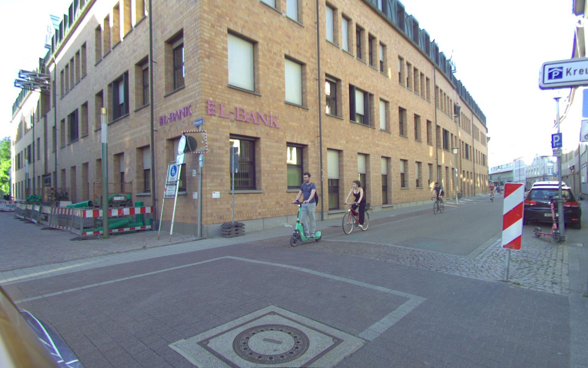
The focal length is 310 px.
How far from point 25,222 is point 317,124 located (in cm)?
1890

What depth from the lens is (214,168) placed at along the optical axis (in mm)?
10443

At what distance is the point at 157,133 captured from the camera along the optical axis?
40.7 feet

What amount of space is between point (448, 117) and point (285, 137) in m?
26.5

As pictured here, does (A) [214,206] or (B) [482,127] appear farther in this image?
(B) [482,127]

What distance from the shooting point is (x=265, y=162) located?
480 inches

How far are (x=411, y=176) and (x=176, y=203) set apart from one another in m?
18.9

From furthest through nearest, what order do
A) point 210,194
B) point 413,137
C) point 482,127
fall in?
point 482,127 → point 413,137 → point 210,194

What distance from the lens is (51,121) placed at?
26.9 metres

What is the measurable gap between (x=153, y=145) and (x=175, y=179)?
3.33 metres

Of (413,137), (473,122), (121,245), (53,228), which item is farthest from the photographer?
(473,122)

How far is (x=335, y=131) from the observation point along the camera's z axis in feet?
52.6

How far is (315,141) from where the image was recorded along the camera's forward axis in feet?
48.3

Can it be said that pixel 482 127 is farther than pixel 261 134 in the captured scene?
Yes

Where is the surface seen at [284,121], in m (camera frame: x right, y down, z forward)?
(-0.22, -2.57, 13.11)

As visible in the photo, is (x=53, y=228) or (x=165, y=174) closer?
(x=165, y=174)

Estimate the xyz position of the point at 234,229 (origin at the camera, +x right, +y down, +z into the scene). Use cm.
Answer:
(-184, 151, 1021)

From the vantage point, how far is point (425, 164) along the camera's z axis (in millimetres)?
25863

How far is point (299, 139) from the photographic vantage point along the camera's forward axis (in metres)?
13.8

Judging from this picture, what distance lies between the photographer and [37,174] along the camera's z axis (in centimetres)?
3166

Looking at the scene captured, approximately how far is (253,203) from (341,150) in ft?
22.1

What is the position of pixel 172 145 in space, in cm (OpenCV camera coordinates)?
(-465, -144, 1212)

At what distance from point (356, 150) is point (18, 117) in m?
47.9
